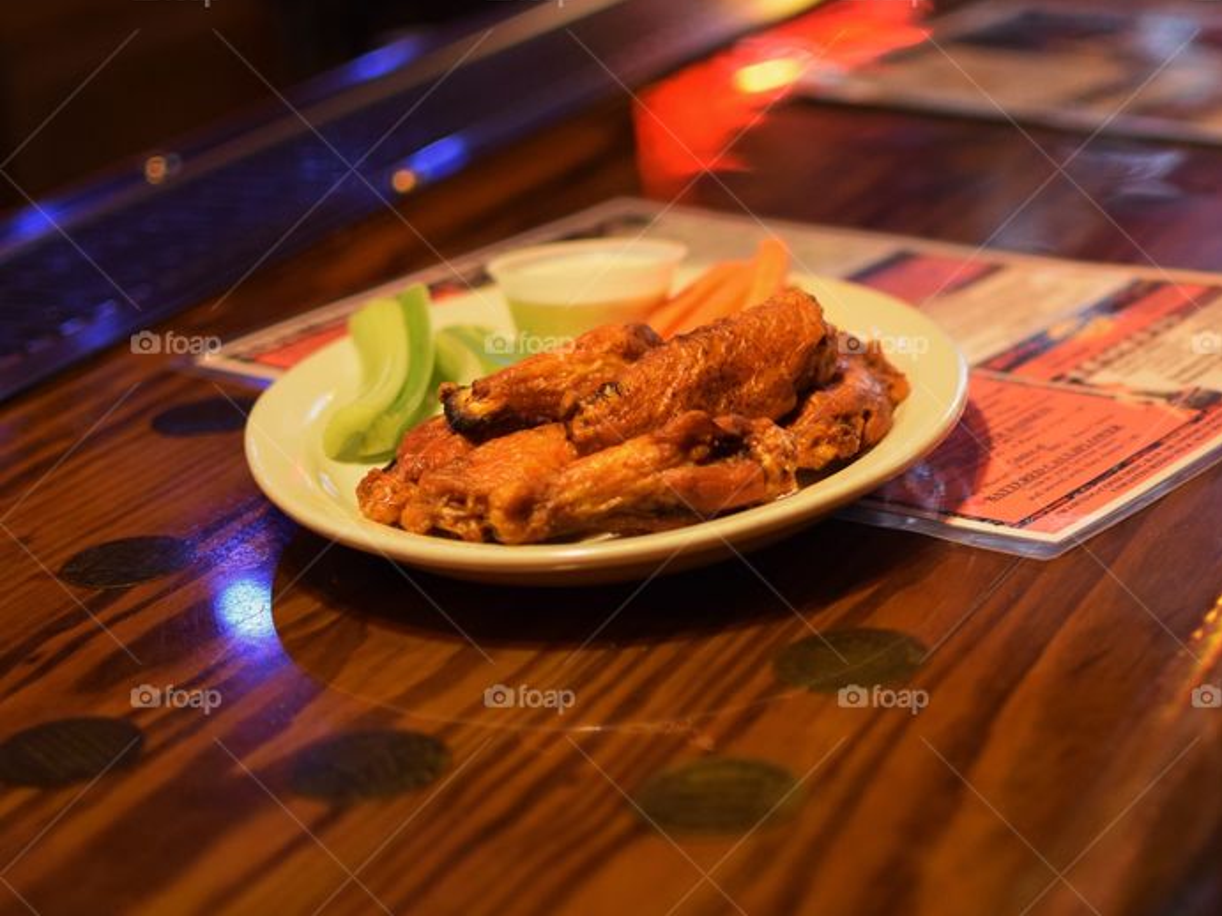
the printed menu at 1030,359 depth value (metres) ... 0.891
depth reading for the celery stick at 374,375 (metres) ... 0.837
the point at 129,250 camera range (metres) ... 1.013
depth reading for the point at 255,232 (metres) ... 1.035
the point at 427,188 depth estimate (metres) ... 1.107
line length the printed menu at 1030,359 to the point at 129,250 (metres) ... 0.364
